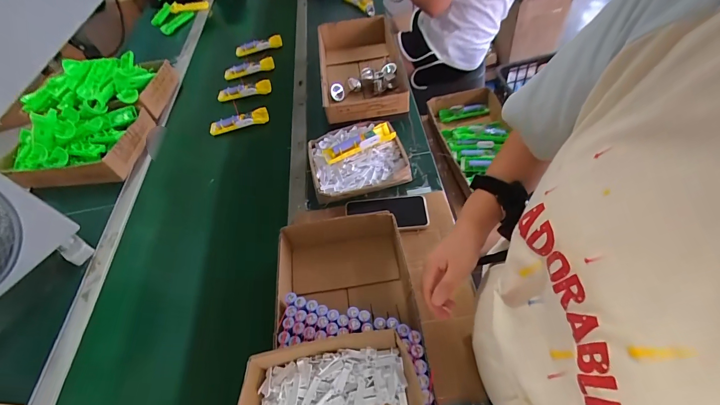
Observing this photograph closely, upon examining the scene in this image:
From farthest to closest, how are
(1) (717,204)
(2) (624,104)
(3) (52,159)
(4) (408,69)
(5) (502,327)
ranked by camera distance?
(4) (408,69) > (3) (52,159) > (5) (502,327) > (2) (624,104) > (1) (717,204)

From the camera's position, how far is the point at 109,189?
894mm

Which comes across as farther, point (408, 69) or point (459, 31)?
point (408, 69)

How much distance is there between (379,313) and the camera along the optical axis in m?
0.577

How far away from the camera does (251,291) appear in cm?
134.3

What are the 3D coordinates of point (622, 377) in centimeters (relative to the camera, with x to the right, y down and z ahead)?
(15.3, 10.2, 19.6)

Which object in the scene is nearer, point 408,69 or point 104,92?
point 104,92

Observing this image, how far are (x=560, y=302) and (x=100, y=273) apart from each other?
0.861 metres

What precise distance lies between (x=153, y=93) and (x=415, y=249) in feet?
3.091

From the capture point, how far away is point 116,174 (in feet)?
2.849

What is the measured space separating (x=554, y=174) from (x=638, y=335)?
11.9cm

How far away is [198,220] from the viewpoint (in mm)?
1157

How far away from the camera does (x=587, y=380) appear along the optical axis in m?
0.226

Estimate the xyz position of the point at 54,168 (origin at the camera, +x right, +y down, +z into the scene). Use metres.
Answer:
(-0.768, -0.085, 0.844)

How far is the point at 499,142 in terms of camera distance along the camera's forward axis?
3.145 ft

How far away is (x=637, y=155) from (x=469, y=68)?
3.856 ft

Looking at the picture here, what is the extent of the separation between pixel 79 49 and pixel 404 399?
1.654 meters

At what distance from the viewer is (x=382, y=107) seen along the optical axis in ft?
2.634

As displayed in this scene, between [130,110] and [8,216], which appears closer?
[8,216]

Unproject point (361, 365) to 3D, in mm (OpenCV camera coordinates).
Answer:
(2, 215, 442)

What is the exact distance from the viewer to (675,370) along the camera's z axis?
17.2 centimetres

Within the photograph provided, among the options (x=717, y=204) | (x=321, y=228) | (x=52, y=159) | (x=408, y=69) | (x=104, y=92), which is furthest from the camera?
(x=408, y=69)

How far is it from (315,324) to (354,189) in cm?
28.8
